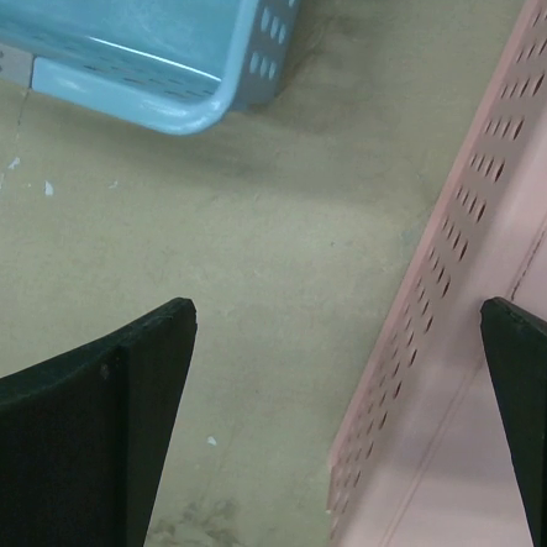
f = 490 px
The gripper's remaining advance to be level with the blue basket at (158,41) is fourteen centimetres.
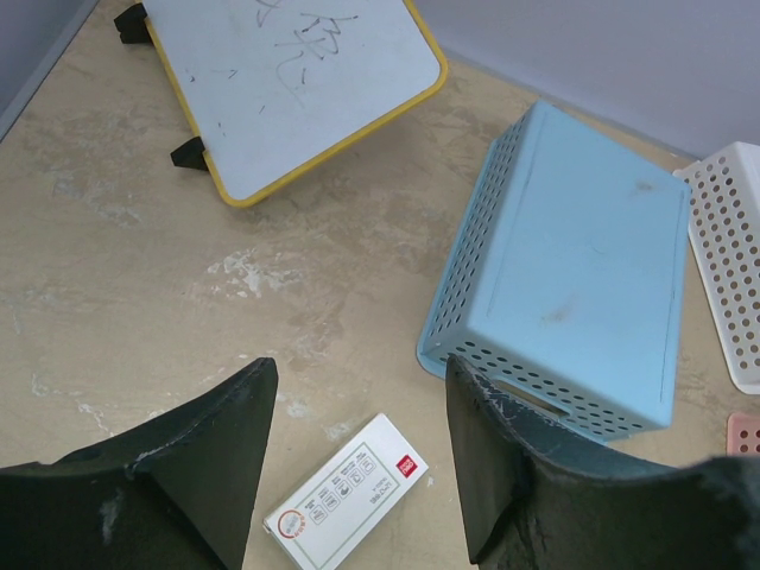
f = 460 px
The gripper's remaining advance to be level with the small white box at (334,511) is two centimetres.
